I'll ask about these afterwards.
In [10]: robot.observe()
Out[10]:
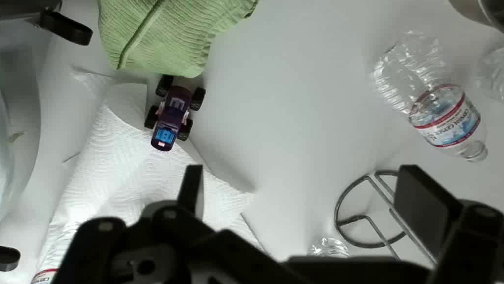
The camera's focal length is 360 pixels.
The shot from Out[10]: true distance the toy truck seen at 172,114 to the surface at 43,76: 0.158 m
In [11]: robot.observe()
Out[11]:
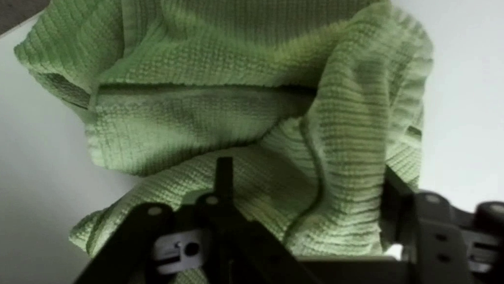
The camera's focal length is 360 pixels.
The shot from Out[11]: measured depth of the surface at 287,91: 0.168 m
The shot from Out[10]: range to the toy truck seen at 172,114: 0.390 m
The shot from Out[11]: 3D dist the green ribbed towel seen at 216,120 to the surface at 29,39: 0.105 m
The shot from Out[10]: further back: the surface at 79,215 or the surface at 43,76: The surface at 79,215
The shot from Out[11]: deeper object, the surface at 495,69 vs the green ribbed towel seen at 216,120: The surface at 495,69
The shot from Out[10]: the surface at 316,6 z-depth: 0.395 m
